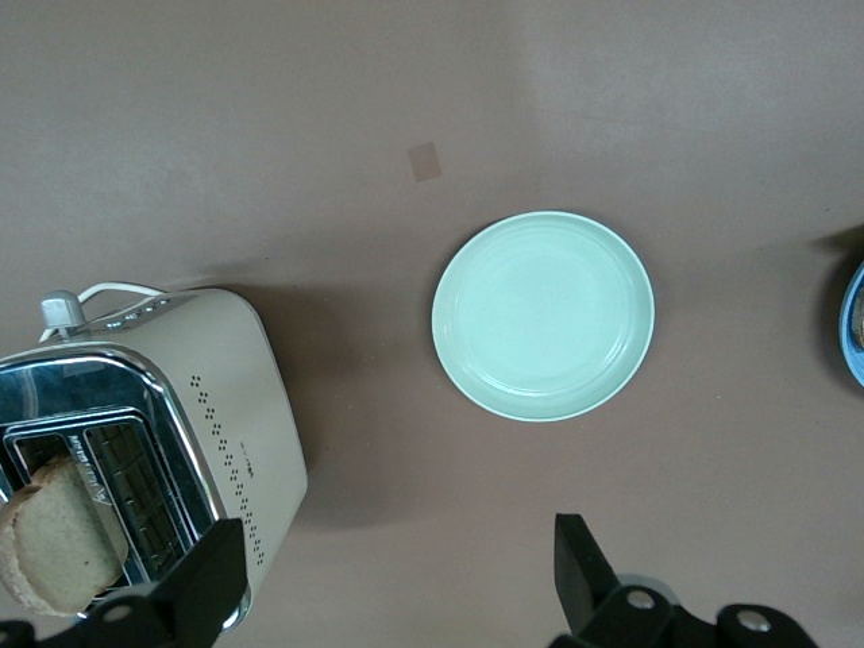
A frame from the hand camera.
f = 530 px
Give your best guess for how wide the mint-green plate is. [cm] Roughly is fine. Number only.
20
